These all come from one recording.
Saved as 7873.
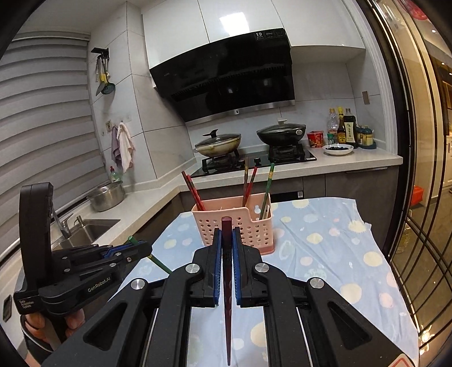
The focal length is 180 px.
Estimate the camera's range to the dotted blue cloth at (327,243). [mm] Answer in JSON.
{"answer_mm": 386}
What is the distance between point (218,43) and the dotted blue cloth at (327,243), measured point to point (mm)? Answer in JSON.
{"answer_mm": 1113}
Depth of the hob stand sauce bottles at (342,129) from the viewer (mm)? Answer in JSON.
{"answer_mm": 990}
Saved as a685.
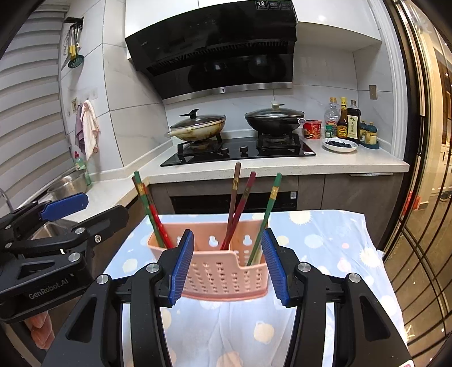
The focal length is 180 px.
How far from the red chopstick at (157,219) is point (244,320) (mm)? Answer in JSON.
{"answer_mm": 231}
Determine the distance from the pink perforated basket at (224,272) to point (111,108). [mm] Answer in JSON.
{"answer_mm": 874}
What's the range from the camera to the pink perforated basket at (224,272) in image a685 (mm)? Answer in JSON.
{"answer_mm": 240}
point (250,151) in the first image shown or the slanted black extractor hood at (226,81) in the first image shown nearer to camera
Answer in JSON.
{"answer": "slanted black extractor hood at (226,81) in the first image shown"}
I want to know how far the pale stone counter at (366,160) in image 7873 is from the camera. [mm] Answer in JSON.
{"answer_mm": 700}
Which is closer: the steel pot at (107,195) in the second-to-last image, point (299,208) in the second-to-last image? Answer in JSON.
{"answer": "point (299,208) in the second-to-last image"}
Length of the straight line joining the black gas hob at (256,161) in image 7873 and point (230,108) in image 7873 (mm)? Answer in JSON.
{"answer_mm": 545}
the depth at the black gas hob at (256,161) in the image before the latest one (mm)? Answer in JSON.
{"answer_mm": 999}
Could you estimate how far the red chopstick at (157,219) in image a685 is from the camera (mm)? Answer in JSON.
{"answer_mm": 274}
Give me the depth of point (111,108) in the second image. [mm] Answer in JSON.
{"answer_mm": 682}
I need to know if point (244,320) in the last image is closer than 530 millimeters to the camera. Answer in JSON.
{"answer": true}
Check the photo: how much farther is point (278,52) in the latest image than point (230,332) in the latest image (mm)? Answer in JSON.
{"answer_mm": 550}
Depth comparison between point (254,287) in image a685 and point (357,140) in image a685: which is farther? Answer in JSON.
{"answer": "point (357,140) in image a685"}
